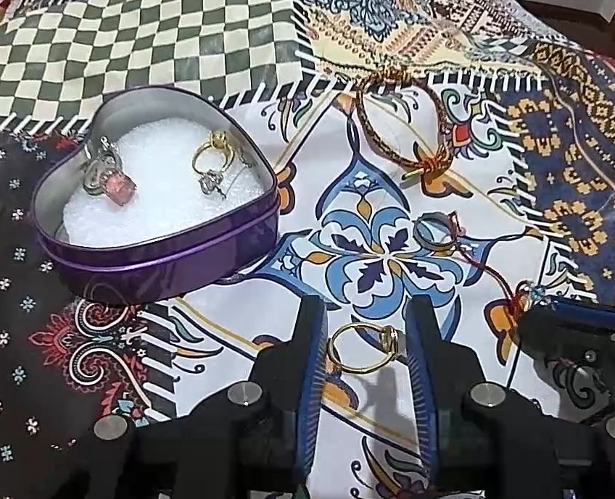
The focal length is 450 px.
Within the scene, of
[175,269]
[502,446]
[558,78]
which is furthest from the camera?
[558,78]

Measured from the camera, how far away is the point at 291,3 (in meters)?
0.245

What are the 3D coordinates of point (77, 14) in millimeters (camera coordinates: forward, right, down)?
(245, -165, -153)

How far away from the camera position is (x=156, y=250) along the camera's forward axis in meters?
0.150

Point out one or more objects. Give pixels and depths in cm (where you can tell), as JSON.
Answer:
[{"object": "purple heart-shaped tin", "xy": [157, 195], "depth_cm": 17.6}, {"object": "gold ring", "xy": [362, 346]}]

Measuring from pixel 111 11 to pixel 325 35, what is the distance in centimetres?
15.2

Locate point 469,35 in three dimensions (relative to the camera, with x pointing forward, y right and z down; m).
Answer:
(0.354, 0.145, -0.195)

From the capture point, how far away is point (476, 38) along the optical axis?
1.184 feet

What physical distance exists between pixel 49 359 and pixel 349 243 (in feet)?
0.457

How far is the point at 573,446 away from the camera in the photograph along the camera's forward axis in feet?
0.213

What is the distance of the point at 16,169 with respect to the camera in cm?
19.6

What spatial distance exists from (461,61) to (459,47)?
0.030 meters

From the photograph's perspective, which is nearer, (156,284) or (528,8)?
(156,284)

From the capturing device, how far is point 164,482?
0.074 meters

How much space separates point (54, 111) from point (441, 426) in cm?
24.9

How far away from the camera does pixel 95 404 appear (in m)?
0.138

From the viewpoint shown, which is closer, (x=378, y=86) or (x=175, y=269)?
(x=175, y=269)

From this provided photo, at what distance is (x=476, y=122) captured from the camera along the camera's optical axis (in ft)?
0.791
